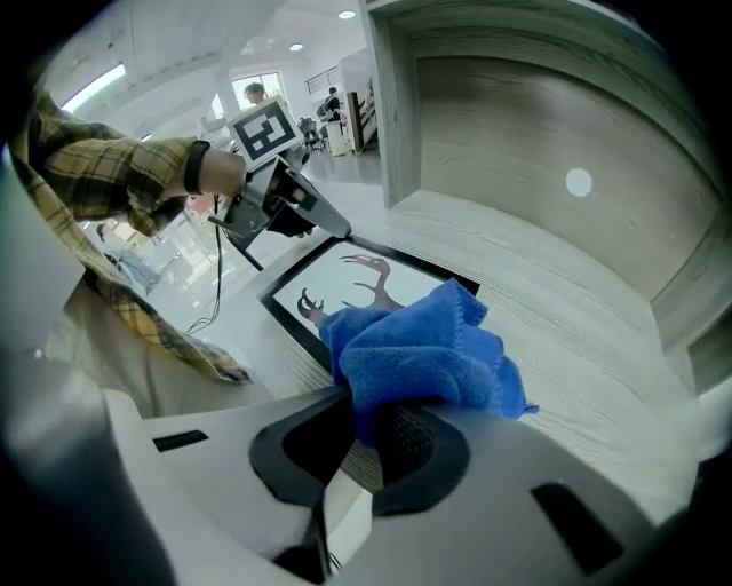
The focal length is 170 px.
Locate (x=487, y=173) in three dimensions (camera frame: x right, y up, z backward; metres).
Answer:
(0.232, 0.233, -0.248)

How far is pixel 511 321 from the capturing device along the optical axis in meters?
0.14

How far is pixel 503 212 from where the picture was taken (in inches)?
10.69

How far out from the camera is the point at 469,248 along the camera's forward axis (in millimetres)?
213

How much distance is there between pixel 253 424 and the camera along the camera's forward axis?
52mm

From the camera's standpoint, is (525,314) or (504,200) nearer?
(525,314)

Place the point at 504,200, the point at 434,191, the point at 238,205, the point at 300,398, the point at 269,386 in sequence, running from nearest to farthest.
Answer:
the point at 300,398
the point at 269,386
the point at 238,205
the point at 504,200
the point at 434,191

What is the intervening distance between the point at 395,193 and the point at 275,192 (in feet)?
0.71

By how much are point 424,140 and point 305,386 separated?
45.5cm

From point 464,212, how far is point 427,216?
8.0 centimetres

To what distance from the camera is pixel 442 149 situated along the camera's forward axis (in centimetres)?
26.9

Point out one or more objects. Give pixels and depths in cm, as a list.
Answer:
- cloth [423,349]: 8.3 cm

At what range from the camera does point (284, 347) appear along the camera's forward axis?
157 mm

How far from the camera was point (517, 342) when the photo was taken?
129mm

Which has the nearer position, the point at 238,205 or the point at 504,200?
the point at 238,205

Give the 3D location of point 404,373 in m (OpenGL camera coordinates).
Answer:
(0.019, -0.039, -0.081)

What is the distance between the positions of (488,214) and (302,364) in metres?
0.38

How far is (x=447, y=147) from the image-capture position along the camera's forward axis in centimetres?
25.9
